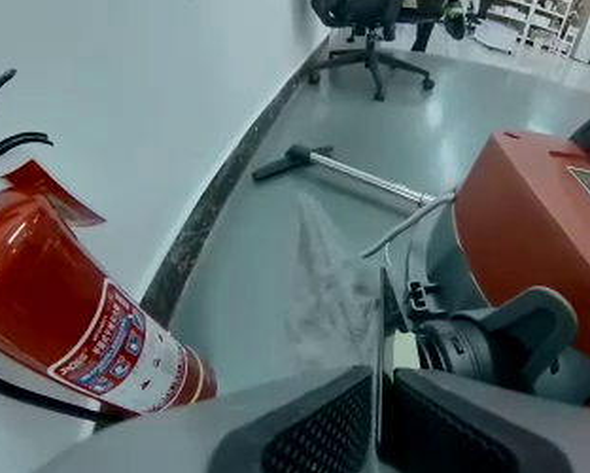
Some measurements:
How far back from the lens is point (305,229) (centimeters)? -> 69.5 centimeters or so.
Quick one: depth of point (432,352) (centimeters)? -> Depth: 11.6 centimeters.
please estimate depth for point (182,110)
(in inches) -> Point (182,110) sits about 22.4 inches away.
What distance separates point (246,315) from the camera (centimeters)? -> Close to 56.4 centimeters.
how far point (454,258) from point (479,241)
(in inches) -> ~1.1 inches
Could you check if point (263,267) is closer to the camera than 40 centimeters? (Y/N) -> N
